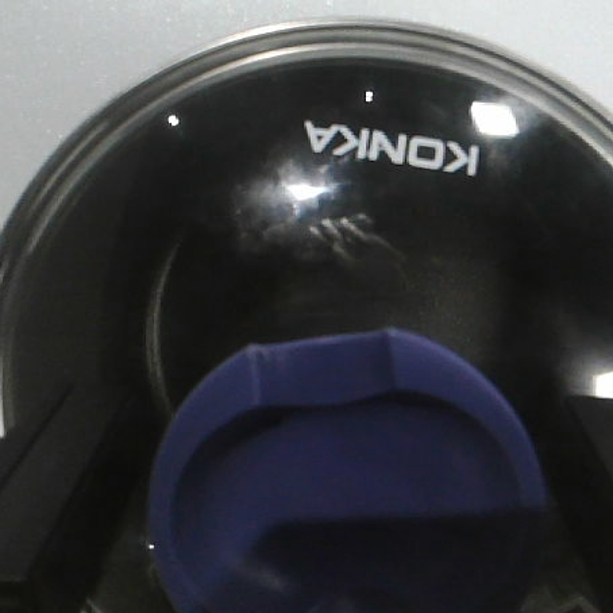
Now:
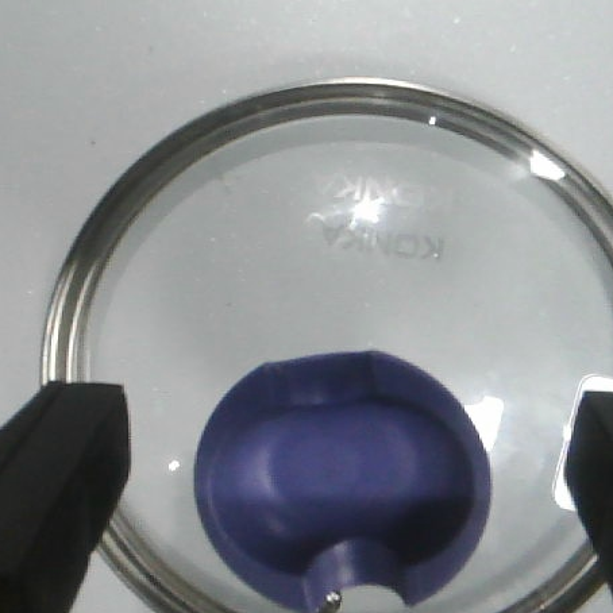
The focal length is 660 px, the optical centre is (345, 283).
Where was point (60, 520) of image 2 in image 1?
on the gripper
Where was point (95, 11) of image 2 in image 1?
out of view
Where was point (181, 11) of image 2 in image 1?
out of view
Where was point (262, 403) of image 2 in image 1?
moved
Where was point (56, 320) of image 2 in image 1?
out of view
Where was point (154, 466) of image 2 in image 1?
out of view
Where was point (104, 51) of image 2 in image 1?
out of view
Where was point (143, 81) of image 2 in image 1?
out of view
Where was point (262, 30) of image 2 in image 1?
out of view
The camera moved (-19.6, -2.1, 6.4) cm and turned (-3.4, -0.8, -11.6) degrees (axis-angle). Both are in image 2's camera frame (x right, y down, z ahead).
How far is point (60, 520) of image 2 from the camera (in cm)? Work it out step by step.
Match in image 1: it moves with the camera, so can't triangulate
Estimated depth ≈ 8.0 cm
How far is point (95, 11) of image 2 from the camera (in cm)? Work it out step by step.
Match in image 1: out of view, so can't triangulate
Estimated depth ≈ 18.2 cm
